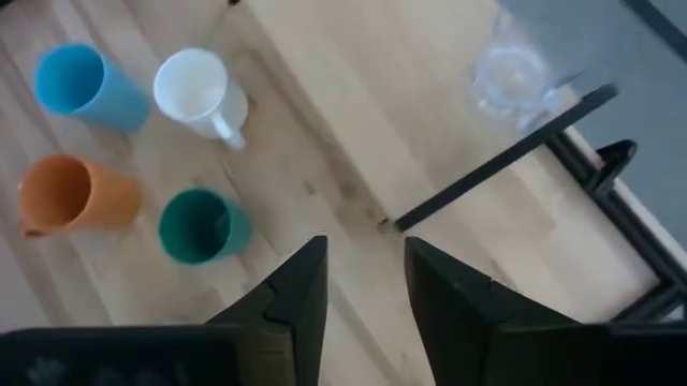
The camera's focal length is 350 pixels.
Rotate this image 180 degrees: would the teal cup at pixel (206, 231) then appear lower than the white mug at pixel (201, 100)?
No
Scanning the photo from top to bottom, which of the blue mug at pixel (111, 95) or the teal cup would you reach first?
The blue mug
